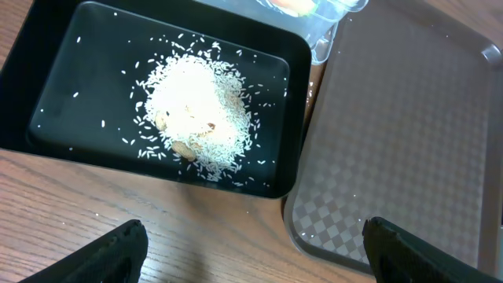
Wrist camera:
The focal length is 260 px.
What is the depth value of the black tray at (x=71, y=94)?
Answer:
~10.0 inches.
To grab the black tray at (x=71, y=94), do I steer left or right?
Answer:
Left.
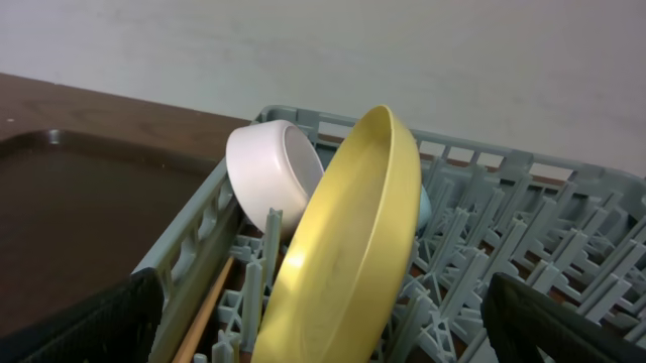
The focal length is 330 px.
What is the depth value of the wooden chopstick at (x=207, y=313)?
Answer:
~9.5 inches.
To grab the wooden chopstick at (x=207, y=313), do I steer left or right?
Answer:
Left.
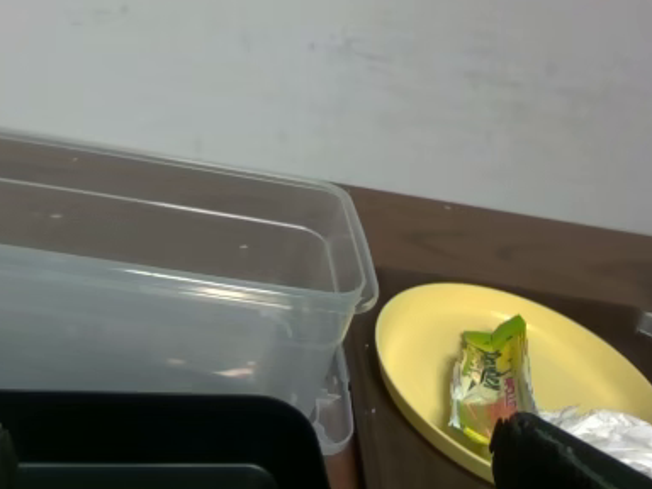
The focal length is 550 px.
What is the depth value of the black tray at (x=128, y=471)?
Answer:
~10.6 inches.
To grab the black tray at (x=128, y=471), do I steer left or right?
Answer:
Left.
